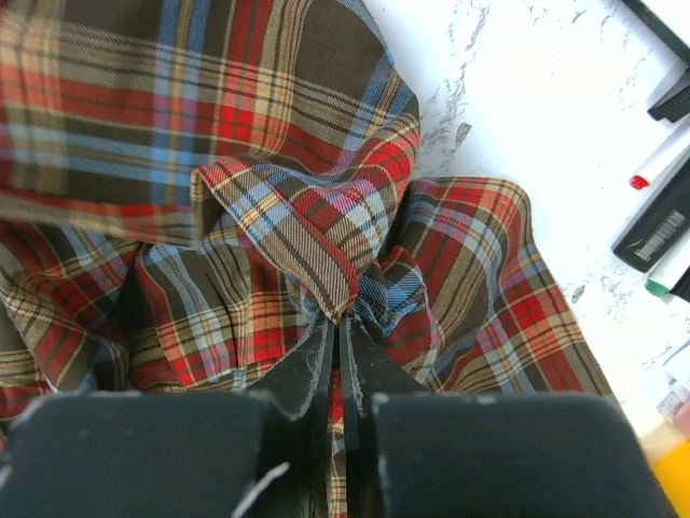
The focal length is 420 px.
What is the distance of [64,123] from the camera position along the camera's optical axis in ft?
0.69

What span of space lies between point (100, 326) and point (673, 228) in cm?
35.5

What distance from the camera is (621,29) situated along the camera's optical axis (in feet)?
0.80

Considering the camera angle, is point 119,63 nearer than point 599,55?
Yes

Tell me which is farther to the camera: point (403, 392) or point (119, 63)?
point (119, 63)

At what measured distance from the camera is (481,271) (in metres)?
0.23

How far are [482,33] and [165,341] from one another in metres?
0.28

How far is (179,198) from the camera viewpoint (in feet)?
0.80

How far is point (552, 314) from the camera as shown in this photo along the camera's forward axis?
26.5 centimetres

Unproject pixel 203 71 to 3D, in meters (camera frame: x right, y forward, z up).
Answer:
(-0.073, 0.220, 0.099)

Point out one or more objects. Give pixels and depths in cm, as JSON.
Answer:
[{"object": "shirt", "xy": [313, 243], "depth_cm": 14.7}]

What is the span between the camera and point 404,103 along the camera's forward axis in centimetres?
21.2

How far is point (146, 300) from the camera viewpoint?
28.0cm

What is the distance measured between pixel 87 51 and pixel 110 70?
1.2 centimetres

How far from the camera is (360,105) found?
0.705 feet

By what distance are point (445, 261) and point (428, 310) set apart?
0.04 m

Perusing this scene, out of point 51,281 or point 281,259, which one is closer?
point 281,259

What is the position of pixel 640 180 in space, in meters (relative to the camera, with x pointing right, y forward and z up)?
(0.182, 0.254, 0.048)
